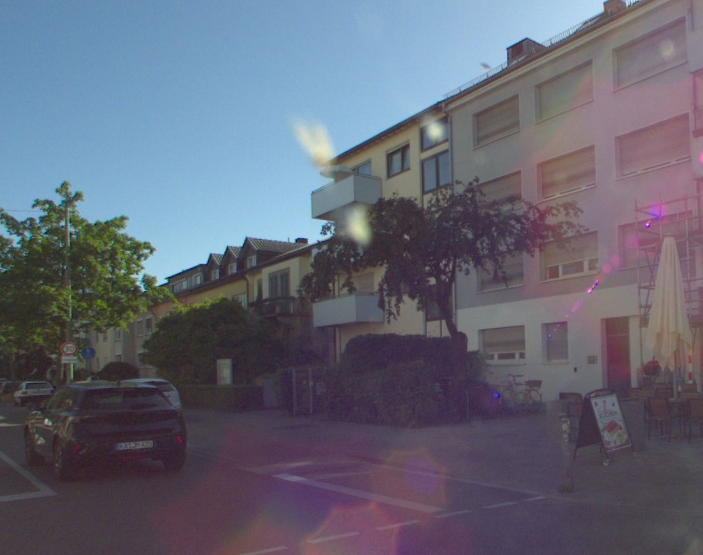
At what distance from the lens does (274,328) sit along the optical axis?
3537 cm

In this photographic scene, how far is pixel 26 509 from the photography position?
885 cm

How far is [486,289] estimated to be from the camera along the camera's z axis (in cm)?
2432

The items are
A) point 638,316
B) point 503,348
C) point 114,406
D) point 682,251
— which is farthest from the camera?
point 503,348

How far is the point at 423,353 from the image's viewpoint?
64.3 ft

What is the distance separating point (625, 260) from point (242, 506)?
14744 millimetres

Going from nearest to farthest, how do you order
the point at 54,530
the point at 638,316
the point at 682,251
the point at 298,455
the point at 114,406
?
the point at 54,530, the point at 114,406, the point at 298,455, the point at 682,251, the point at 638,316

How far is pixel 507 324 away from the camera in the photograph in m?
22.8

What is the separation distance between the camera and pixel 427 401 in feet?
51.1

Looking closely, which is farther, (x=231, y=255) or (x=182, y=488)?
(x=231, y=255)

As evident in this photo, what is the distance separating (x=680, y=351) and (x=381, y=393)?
749 cm

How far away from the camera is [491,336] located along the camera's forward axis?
78.5ft

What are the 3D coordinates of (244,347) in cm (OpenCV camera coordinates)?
(-463, 334, 3188)

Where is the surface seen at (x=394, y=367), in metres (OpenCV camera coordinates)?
(1.15, 2.26, 16.15)

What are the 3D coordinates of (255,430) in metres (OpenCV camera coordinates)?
(-2.40, 4.08, 17.84)

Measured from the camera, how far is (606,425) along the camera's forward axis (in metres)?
9.25

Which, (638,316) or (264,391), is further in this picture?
(264,391)

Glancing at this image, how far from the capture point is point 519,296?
22310 mm

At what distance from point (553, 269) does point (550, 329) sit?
240 cm

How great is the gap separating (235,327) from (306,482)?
2272 cm

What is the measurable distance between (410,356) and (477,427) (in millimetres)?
4863

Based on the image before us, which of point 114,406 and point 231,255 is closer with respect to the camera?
point 114,406

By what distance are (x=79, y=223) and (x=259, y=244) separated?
497 inches
